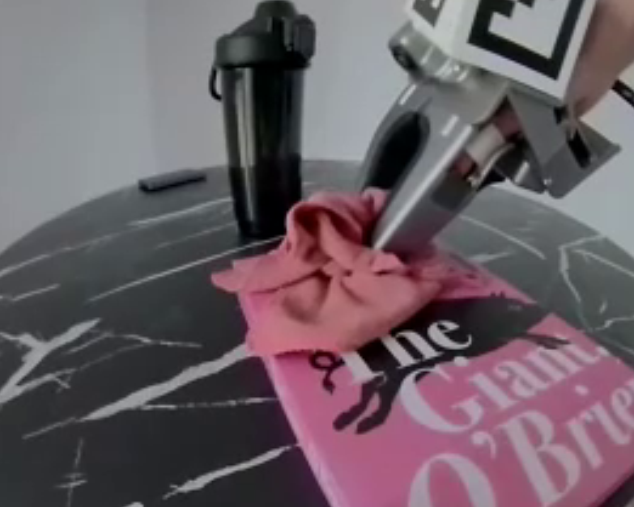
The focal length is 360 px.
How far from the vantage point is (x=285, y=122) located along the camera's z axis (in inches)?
14.85

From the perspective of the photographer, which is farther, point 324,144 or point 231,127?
point 324,144

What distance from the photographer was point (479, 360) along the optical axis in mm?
157

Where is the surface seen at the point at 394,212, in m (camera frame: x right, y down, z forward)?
(0.043, -0.024, 0.209)

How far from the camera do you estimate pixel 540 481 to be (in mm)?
92

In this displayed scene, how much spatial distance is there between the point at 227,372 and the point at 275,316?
1.81 inches

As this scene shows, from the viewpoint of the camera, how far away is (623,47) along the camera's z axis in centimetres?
15.1

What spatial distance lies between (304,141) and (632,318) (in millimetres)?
917

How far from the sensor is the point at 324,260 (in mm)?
217

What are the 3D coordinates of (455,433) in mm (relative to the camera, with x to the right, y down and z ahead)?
(49, 67, 119)

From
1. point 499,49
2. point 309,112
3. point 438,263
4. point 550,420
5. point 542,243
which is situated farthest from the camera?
point 309,112

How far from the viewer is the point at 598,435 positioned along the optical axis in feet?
0.342

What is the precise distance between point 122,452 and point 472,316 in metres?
0.197

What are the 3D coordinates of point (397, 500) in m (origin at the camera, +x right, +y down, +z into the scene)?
(0.021, 0.078, 0.097)

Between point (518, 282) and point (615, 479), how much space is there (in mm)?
214

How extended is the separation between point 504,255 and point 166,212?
0.425 metres

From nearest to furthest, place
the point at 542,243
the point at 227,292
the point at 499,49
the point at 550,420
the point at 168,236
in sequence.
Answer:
1. the point at 550,420
2. the point at 499,49
3. the point at 227,292
4. the point at 542,243
5. the point at 168,236

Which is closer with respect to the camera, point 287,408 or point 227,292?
point 287,408

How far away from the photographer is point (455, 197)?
0.196 meters

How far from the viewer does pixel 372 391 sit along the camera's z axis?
5.73 inches

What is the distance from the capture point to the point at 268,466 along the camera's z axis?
0.148 m

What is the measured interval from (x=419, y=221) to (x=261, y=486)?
15.7 centimetres

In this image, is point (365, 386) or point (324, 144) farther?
point (324, 144)
